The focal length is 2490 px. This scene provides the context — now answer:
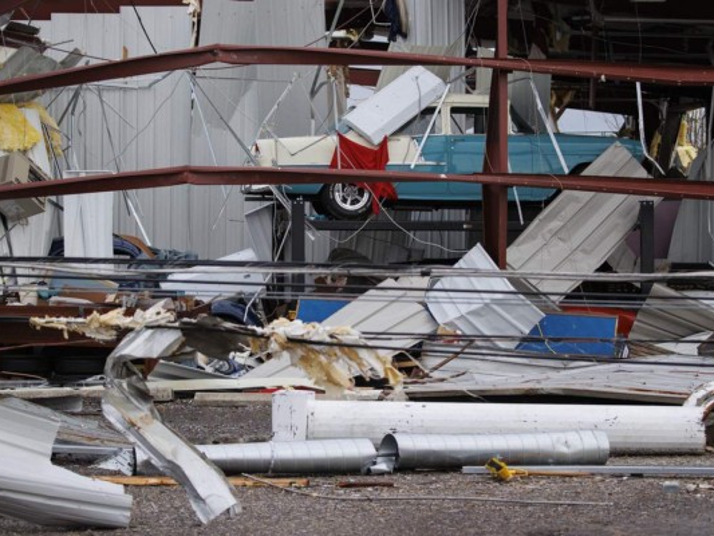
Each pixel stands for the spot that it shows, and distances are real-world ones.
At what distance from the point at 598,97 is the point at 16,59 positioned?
1795 cm

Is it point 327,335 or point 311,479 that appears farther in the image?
point 311,479

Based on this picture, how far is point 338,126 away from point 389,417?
662 inches

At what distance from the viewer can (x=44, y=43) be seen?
3796cm

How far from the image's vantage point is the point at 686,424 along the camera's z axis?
19470 millimetres

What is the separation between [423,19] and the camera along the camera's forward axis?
127 feet

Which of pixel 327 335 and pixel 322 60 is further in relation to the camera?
pixel 322 60

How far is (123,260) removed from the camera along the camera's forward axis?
17386mm

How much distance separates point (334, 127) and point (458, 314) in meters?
8.69

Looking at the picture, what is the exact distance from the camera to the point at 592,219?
109 feet

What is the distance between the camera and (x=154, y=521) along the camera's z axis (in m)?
14.6

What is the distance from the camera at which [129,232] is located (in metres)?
41.4

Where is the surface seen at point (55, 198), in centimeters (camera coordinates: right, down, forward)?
(-460, -105, 3805)

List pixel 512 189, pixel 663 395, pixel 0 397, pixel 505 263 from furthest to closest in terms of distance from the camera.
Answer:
pixel 512 189 > pixel 505 263 > pixel 663 395 > pixel 0 397

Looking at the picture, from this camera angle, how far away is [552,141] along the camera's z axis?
118ft

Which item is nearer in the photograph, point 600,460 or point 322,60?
point 600,460

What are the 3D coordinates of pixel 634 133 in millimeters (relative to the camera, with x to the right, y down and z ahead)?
(5389, -2617, 48489)

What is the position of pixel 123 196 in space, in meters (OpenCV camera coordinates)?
(-3.79, -1.17, 40.56)

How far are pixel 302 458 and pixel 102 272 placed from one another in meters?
2.72

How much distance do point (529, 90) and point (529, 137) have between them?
3.36 feet

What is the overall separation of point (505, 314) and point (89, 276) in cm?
1186

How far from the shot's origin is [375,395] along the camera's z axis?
23.4m

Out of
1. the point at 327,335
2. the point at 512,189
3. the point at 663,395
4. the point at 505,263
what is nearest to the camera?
the point at 327,335
